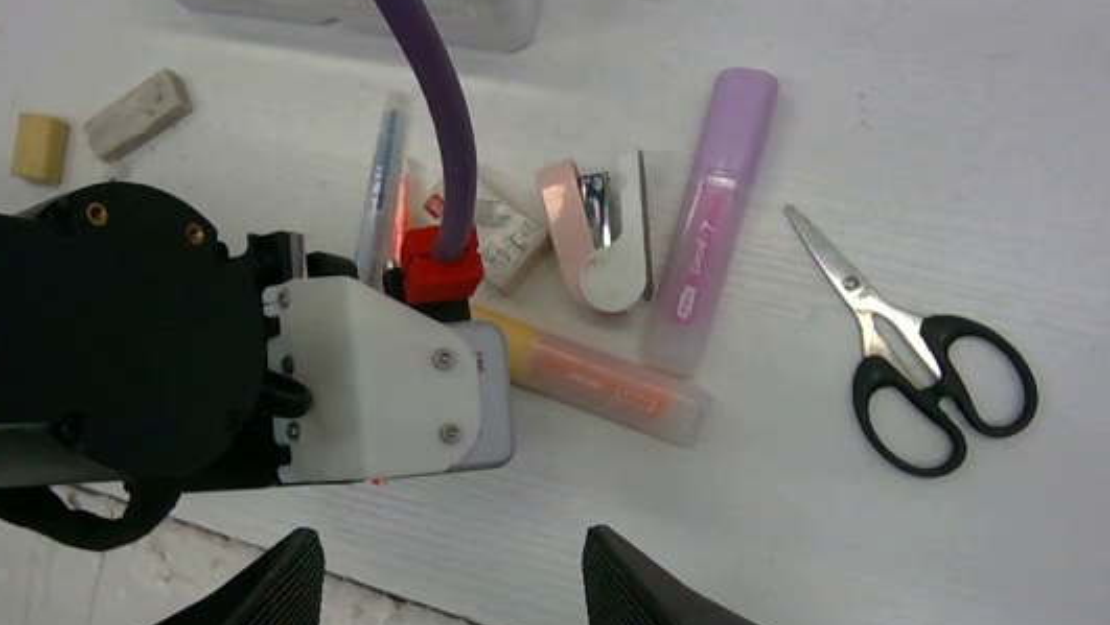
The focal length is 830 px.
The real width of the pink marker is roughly 0.023 meters.
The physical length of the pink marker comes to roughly 0.116 meters.
